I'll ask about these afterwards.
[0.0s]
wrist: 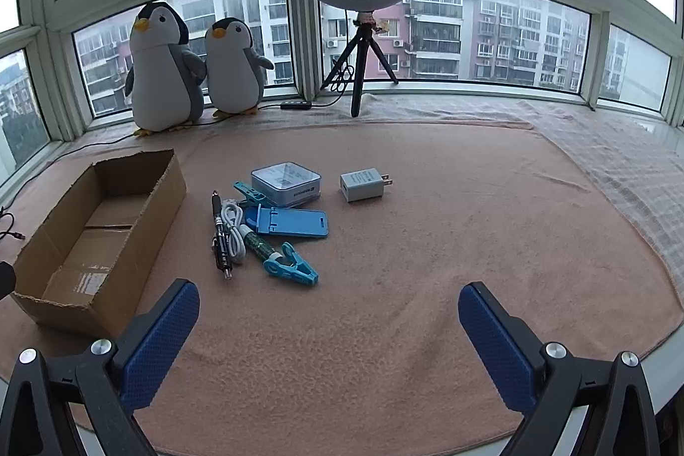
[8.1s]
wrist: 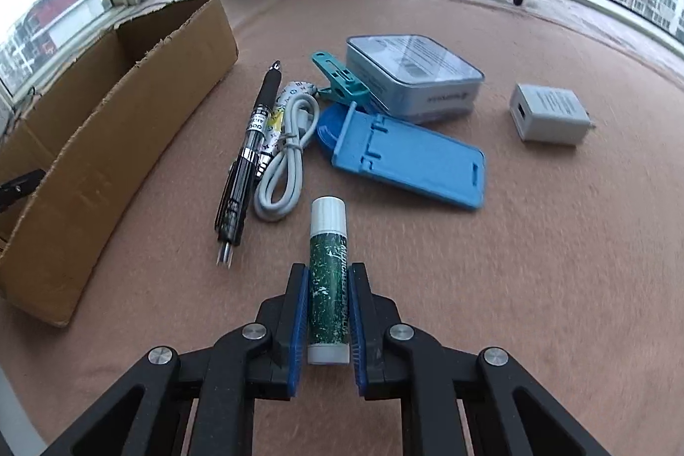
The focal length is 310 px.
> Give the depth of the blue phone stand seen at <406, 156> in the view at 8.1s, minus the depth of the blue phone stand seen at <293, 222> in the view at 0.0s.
-18.6 centimeters
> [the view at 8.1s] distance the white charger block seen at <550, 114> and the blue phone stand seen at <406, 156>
9.6 centimeters
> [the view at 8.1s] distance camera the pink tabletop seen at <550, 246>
12.1 centimeters
